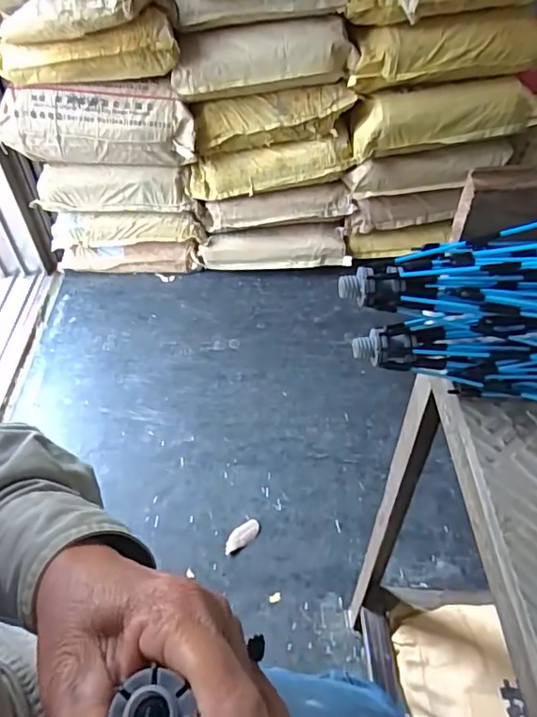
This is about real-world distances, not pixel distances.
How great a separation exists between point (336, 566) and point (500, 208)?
829mm

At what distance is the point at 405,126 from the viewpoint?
3.996 feet

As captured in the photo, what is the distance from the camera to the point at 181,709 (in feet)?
0.52

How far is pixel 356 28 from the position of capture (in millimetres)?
1091

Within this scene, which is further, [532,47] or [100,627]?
[532,47]

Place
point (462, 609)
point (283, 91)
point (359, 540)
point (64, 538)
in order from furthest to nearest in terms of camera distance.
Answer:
point (283, 91), point (359, 540), point (462, 609), point (64, 538)

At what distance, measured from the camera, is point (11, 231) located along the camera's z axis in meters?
1.40

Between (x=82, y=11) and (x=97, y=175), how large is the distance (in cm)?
39.5

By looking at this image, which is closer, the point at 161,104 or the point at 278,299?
the point at 161,104

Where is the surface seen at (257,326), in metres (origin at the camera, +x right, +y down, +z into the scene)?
(-0.034, -0.091, 1.385)

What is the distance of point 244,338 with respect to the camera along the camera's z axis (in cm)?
136.2

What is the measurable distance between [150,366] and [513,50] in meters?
1.09

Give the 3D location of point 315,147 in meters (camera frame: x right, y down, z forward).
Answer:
(0.113, -0.524, 1.267)

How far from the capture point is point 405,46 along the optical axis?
3.624ft

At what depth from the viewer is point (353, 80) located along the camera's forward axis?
3.769 feet

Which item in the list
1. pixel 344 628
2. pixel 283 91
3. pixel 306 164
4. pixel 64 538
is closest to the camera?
pixel 64 538

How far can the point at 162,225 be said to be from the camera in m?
1.37

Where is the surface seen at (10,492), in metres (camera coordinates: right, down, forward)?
(-0.135, 0.069, 0.274)

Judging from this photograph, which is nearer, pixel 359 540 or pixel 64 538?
pixel 64 538

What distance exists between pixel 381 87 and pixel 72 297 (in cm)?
97.5

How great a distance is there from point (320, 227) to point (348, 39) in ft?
1.51

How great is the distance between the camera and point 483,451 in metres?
0.33
